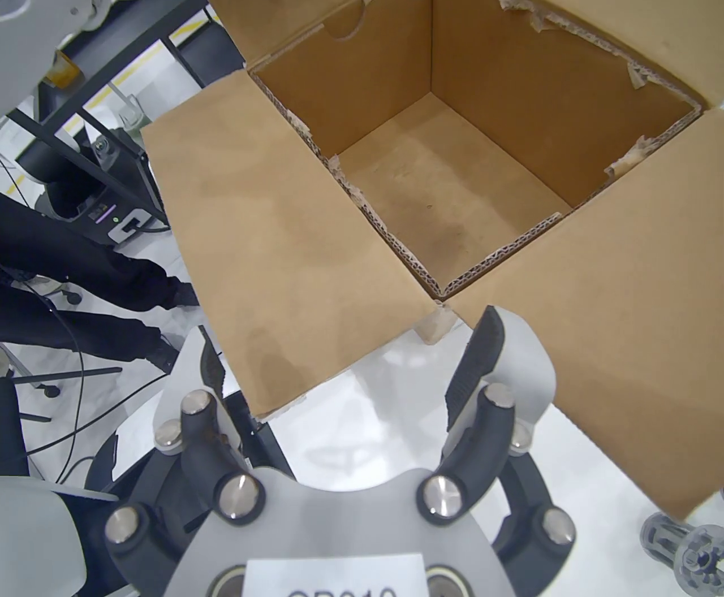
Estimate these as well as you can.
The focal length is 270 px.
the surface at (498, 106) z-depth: 0.299 m
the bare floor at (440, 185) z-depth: 0.354 m
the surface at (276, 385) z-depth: 0.149 m
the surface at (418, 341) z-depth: 0.314 m
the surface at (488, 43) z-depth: 0.255 m
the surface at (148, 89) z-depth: 1.523 m
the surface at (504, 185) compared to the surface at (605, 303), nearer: the surface at (605, 303)
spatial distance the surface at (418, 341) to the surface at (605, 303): 0.193 m
